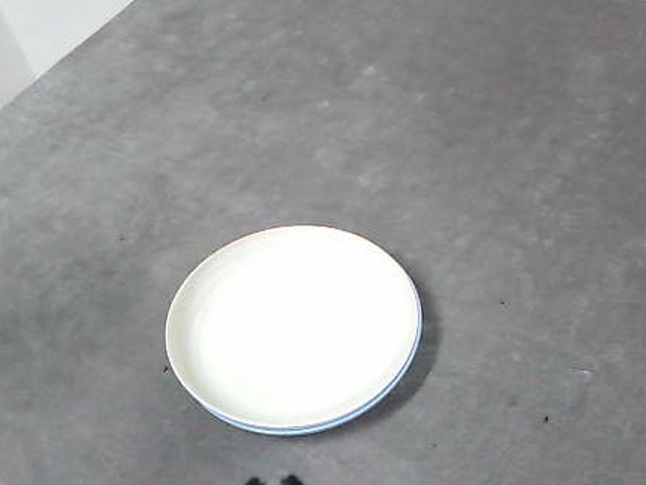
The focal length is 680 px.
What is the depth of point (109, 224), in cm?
69.7
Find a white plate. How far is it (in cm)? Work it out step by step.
Pixel: (293, 330)
Edges: (166, 330), (420, 330)
Apparent size = 420 − 166 = 254 px
Physical size ≈ 20.4 cm
Distance from the camera = focal length × physical size / apparent size = 680 × 20.4 / 254 = 54.6 cm
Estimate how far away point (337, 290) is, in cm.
56.5
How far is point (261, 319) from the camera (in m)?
0.567
